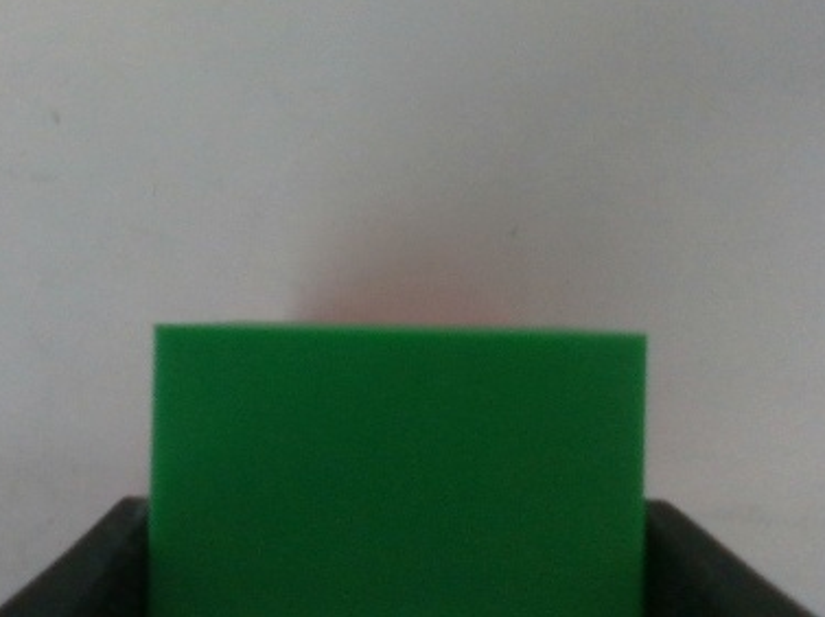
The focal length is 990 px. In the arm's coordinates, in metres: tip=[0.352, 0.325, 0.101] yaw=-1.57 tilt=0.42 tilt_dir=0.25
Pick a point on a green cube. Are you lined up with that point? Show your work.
Green cube: at (399, 510)
Spot straight below the gripper: (390, 574)
Error right in the image: about 0.002 m
Error up in the image: about 0.009 m
Image right, in the arm's axes = (cos(yaw), sin(yaw)) = (cos(-1.57), sin(-1.57)) = (0.001, -1.000)
Image up, in the arm's axes = (-sin(yaw), cos(yaw)) = (1.000, 0.001)
Move = error right * image right + error up * image up = 0.002 * (0.001, -1.000) + 0.009 * (1.000, 0.001) = (0.009, -0.002) m
Target = tip + move = (0.352, 0.325) + (0.009, -0.002) = (0.361, 0.323) m
Distance to move = sqrt(0.009^2 + (-0.002)^2) = 0.009 m
Lined up (within 0.02 m)? 0.009 < 0.02, so yes
